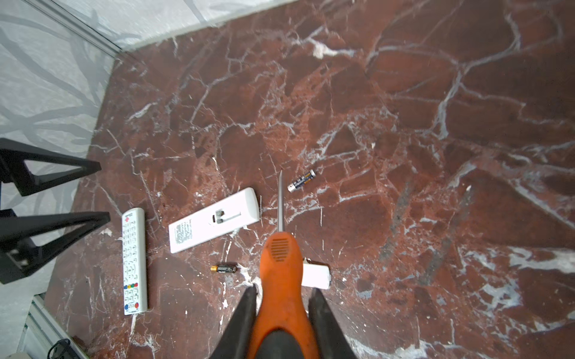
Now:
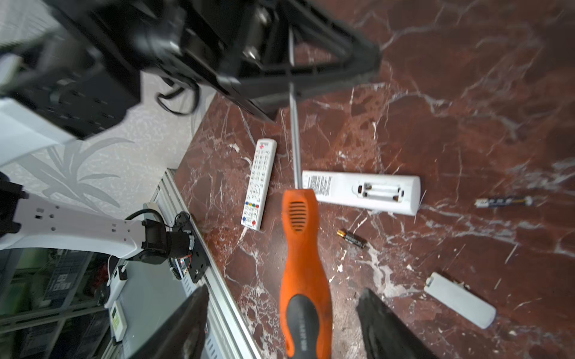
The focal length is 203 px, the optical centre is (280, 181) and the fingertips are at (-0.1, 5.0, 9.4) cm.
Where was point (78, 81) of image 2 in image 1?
out of view
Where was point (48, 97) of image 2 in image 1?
out of view
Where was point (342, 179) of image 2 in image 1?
[199, 216]
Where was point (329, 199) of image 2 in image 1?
[197, 240]
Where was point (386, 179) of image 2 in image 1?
[230, 199]
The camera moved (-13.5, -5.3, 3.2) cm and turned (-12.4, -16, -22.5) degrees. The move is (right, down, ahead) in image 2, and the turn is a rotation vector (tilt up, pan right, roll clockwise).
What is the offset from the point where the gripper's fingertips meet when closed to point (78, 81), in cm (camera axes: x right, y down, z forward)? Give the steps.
Same point in image 1: out of view, so can't triangulate
Depth: about 14.5 cm
Right of the camera: about -14.4 cm
Down from the camera: about -6.7 cm
From the fingertips = (right, down, depth) - fingertips = (-14.4, -6.7, 14.5) - (-0.1, 5.0, 9.4) = (-14.3, -11.7, 5.1) cm
Would the fingertips close on that exact spot? no
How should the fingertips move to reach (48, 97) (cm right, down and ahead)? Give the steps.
Same point in image 1: out of view, so can't triangulate
Depth: about 14.8 cm
Right of the camera: about -16.9 cm
Down from the camera: about -5.7 cm
From the fingertips = (right, down, depth) - fingertips = (-16.9, -5.7, 14.8) - (-0.1, 5.0, 9.4) = (-16.8, -10.7, 5.4) cm
Would the fingertips close on that exact spot? no
